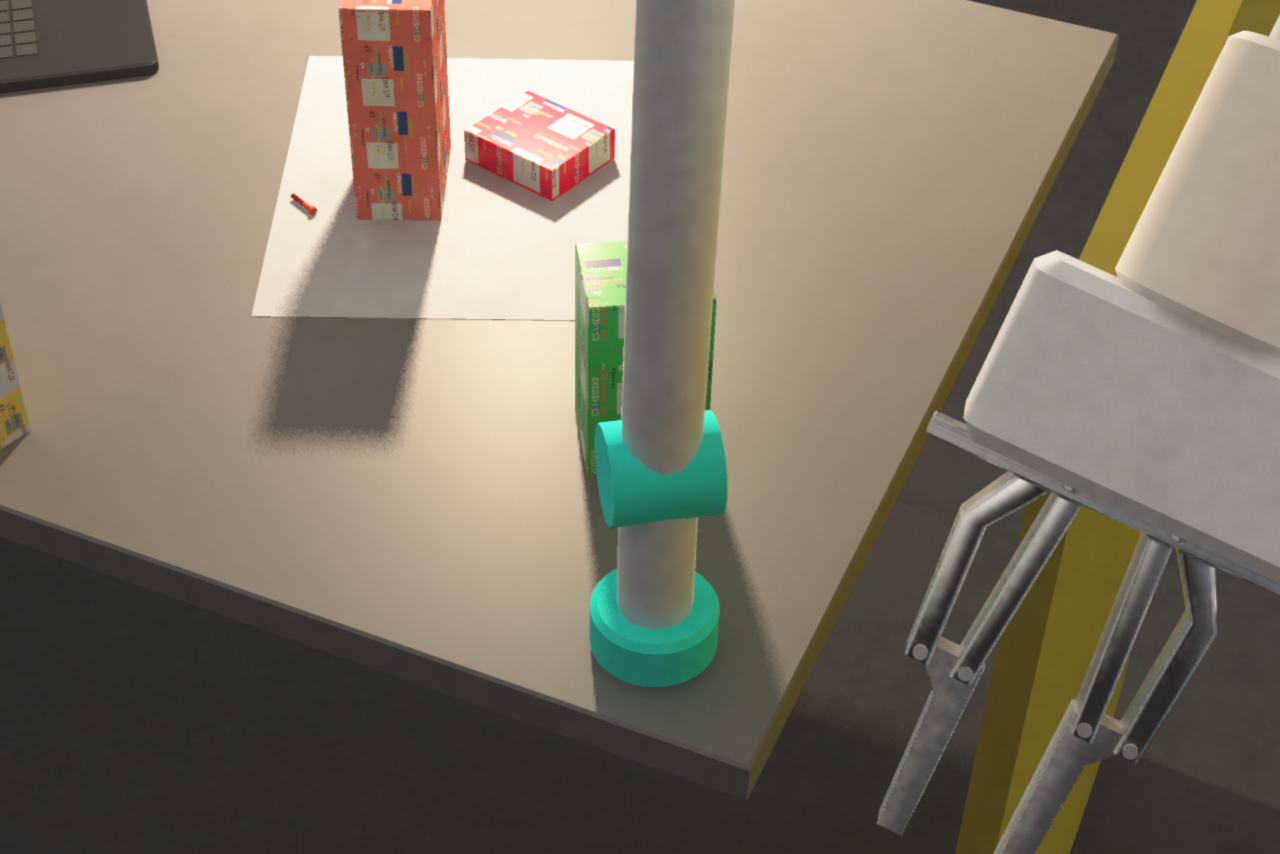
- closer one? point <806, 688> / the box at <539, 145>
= box at <539, 145>
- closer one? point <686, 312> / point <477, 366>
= point <686, 312>
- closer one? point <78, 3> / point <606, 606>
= point <606, 606>
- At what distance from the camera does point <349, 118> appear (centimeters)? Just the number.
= 142
